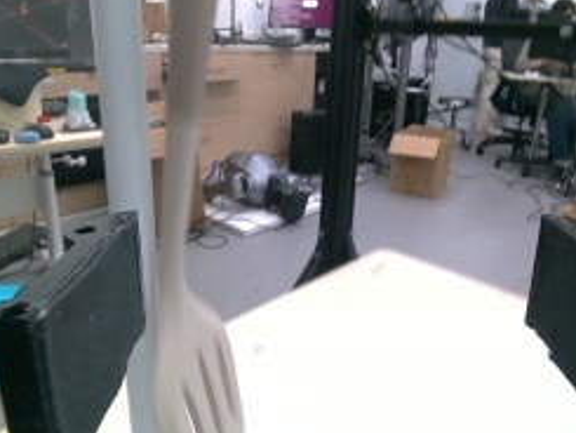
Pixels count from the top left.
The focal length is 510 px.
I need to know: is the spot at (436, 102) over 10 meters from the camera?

no

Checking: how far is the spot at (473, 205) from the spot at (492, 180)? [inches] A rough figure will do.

approx. 26 inches

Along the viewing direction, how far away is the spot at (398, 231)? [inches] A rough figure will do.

approx. 102 inches

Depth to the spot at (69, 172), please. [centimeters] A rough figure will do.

approx. 256 centimeters

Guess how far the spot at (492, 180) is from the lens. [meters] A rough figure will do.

approx. 3.52 meters

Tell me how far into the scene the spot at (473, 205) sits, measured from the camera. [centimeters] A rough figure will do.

approx. 299 centimeters

